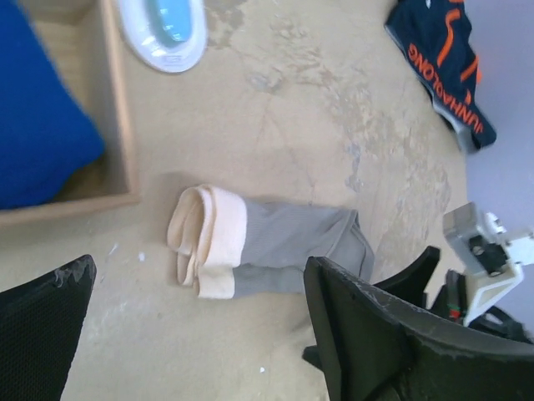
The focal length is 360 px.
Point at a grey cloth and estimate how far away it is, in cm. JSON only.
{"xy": [294, 233], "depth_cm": 31.1}
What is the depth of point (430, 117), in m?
0.54
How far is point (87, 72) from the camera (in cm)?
21.2
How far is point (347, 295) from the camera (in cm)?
11.4
